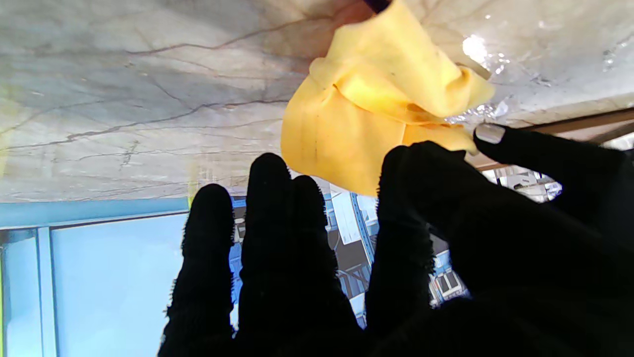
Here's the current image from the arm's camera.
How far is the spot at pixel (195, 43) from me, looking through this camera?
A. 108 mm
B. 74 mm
A
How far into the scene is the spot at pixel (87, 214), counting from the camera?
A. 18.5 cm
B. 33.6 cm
B
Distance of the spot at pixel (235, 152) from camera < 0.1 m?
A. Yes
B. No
B
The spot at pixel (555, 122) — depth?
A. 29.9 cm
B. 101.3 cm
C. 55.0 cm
A
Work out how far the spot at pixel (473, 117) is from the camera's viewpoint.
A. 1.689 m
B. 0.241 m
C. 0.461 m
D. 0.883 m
B
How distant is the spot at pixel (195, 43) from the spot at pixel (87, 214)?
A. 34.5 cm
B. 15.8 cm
A
